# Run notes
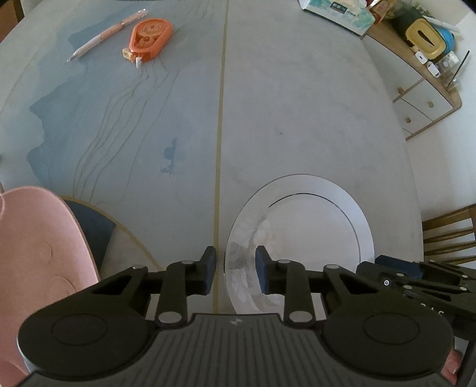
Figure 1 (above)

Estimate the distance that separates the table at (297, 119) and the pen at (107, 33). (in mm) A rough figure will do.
Roughly 275 millimeters in a straight line.

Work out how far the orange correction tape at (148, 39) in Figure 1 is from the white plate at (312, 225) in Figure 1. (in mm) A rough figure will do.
I'd say 273 millimeters.

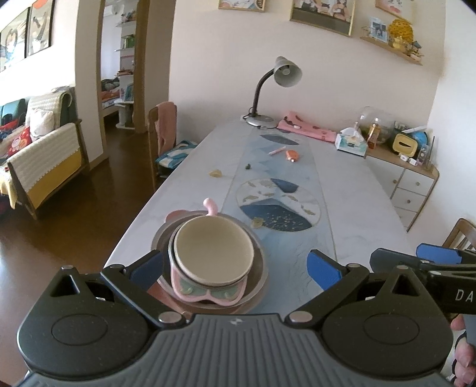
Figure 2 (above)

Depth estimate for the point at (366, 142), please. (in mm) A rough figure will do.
Looks like 1020 millimeters.

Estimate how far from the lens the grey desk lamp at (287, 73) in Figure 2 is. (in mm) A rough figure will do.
957 millimeters.

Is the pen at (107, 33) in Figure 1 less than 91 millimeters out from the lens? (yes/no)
No.

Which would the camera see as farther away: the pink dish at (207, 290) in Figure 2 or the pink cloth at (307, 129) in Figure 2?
Farther: the pink cloth

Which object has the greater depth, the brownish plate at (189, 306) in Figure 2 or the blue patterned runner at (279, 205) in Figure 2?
That's the blue patterned runner.

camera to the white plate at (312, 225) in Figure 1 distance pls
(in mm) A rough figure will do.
Looks like 189 millimeters.

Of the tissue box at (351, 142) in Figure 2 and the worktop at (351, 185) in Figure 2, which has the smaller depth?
The worktop is closest.

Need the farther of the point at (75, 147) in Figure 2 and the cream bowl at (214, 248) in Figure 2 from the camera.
The point at (75, 147) in Figure 2 is more distant.

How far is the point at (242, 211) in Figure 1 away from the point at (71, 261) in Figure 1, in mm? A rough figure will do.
I get 144 millimeters.

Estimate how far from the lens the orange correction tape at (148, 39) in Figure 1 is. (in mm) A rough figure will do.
About 199 millimeters.

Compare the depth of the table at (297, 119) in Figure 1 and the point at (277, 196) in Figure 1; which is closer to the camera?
The nearer one is the point at (277, 196) in Figure 1.

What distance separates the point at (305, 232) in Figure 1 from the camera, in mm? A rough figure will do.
Close to 187 millimeters.

